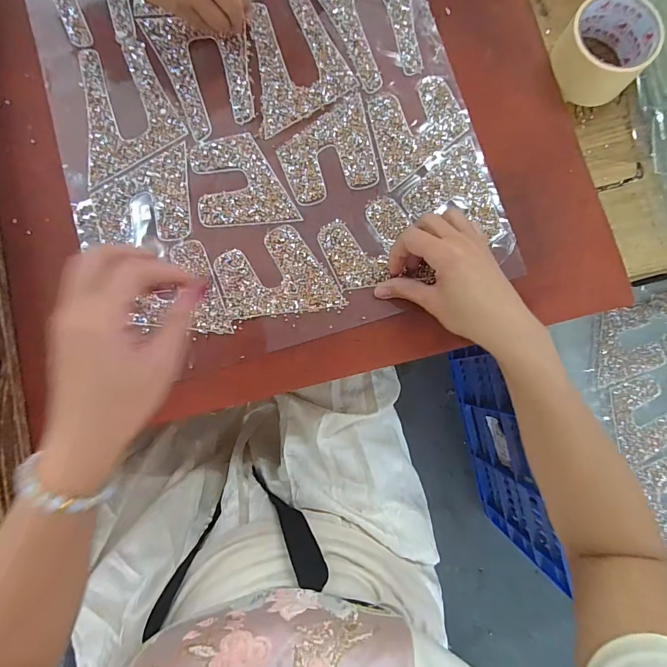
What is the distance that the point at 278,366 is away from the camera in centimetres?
37.4

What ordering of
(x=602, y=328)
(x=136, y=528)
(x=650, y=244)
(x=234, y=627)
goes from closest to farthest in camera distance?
(x=234, y=627) < (x=650, y=244) < (x=136, y=528) < (x=602, y=328)

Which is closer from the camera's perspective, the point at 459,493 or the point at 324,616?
the point at 324,616

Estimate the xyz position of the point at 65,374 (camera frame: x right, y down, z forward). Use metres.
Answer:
(-0.166, 0.025, 0.246)

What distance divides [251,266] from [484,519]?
0.947 metres

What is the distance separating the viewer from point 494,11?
391 mm

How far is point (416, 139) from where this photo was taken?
15.09 inches

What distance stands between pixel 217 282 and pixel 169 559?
0.321 m

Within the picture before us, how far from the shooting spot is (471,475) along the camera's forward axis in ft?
3.295

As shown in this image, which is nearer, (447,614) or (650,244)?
(650,244)

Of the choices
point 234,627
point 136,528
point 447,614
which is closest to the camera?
point 234,627

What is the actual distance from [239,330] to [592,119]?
430 millimetres

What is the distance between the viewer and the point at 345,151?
385mm

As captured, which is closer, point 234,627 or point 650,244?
point 234,627

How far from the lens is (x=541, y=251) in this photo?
37.1 centimetres

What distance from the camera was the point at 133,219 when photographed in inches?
15.14

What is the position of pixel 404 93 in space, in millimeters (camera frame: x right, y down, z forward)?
(75, -251, 388)

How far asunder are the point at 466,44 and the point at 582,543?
49.5 centimetres

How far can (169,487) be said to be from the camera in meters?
0.488

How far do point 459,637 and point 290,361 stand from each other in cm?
102.0

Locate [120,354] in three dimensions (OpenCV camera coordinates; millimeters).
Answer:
(-132, 13, 245)

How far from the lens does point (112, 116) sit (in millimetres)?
397

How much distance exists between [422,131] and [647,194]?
0.791 ft
